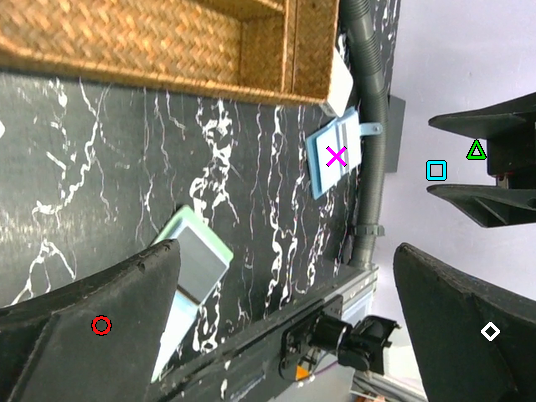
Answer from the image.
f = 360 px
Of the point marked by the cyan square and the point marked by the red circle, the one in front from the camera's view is the point marked by the red circle.
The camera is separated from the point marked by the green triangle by 28 inches.
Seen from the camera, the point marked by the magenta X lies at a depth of 23 inches.
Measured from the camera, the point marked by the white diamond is 3 inches away.
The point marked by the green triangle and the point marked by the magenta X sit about 13 inches from each other.
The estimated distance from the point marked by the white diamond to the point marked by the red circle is 4 inches.
